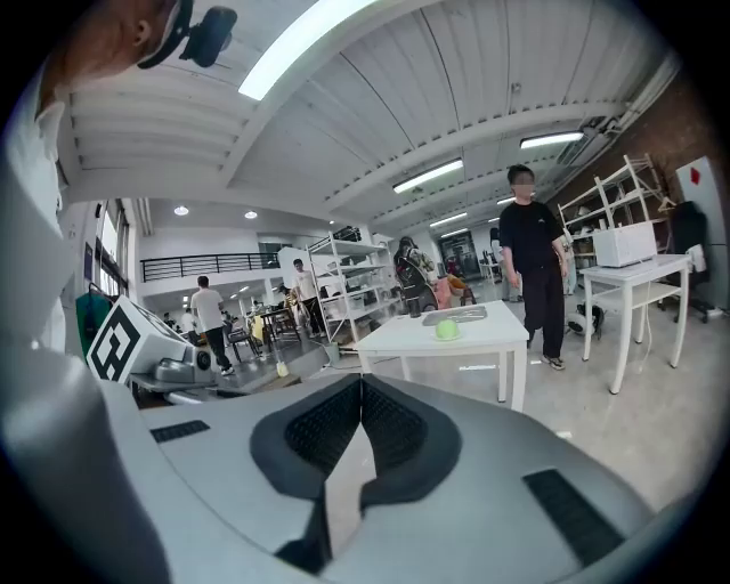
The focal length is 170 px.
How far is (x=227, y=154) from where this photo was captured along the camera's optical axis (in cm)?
135.4

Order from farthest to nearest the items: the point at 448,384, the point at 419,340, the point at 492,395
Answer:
the point at 448,384 > the point at 492,395 > the point at 419,340

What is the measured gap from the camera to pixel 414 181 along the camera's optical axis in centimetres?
251.5

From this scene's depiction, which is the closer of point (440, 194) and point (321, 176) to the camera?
point (321, 176)

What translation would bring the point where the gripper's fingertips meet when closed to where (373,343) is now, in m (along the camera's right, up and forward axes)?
(0.059, -0.248, 0.793)

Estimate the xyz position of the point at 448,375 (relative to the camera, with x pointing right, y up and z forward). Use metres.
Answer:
(0.853, -0.883, 1.518)

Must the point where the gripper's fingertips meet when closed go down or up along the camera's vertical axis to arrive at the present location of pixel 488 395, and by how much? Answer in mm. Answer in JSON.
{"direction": "down", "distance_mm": 799}

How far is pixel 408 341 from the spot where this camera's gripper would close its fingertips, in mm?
745

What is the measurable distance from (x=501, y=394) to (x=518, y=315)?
2.066 m

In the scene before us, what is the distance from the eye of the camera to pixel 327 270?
2.679 metres

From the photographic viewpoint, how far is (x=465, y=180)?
131.53 inches

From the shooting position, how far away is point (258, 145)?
4.830 feet

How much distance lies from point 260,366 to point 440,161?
452.8 centimetres

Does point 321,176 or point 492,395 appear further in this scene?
point 321,176

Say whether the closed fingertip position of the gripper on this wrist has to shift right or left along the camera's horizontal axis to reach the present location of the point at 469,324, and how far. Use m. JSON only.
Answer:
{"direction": "right", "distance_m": 0.527}

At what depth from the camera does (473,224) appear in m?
5.005

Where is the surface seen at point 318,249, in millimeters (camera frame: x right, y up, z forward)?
(-743, 641, 2753)

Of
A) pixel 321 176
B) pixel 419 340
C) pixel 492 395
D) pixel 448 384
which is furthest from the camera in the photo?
pixel 321 176

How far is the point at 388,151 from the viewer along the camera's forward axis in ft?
7.076

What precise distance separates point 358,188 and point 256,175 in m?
1.673

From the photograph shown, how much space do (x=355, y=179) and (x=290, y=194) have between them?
117.9 centimetres

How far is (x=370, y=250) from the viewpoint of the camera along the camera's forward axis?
150.27 inches

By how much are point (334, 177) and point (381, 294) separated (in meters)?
2.793

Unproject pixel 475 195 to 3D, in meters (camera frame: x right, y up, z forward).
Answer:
(3.249, 2.706, 4.167)

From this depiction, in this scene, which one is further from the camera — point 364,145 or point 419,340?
point 364,145

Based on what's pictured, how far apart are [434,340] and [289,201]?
3.101 m

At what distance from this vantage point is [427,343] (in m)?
0.701
